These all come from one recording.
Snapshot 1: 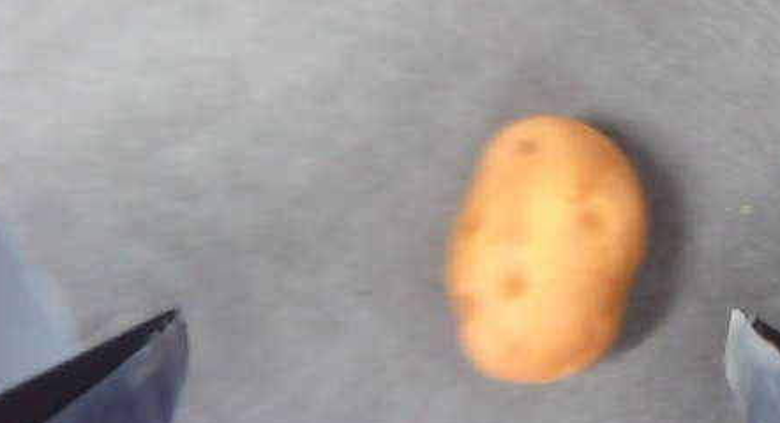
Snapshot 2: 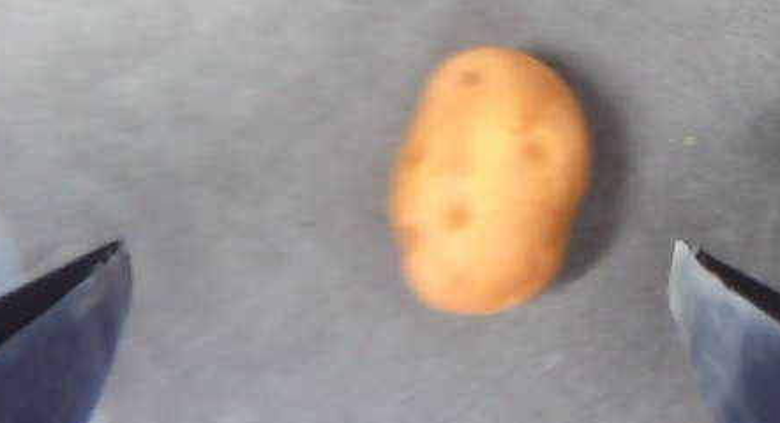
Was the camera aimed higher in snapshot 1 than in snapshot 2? yes
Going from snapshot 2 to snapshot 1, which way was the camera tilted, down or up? up
